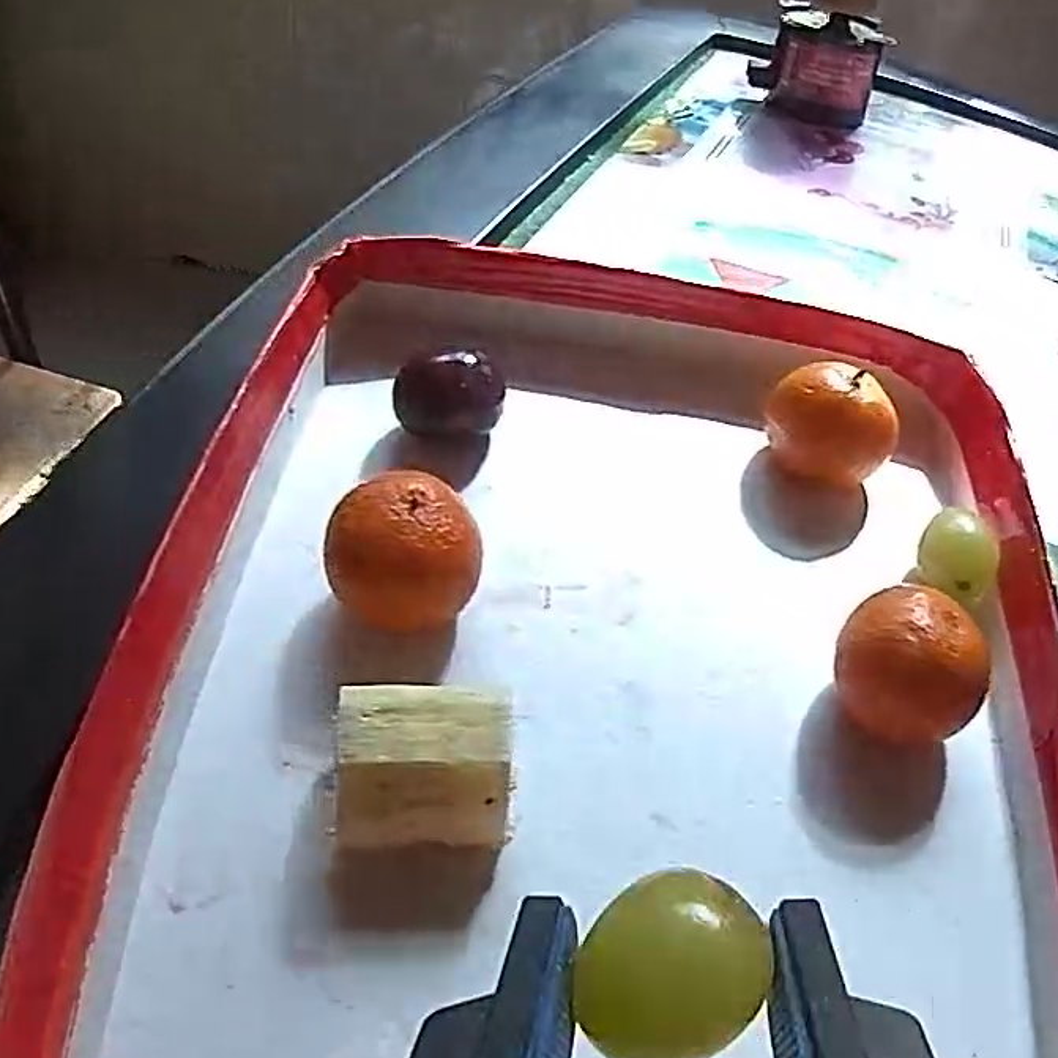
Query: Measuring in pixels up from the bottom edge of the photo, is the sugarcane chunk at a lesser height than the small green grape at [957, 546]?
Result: Yes.
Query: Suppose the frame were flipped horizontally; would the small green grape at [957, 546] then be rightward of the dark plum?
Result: No.
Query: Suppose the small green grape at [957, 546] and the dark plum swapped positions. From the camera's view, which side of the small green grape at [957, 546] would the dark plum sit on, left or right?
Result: Right.
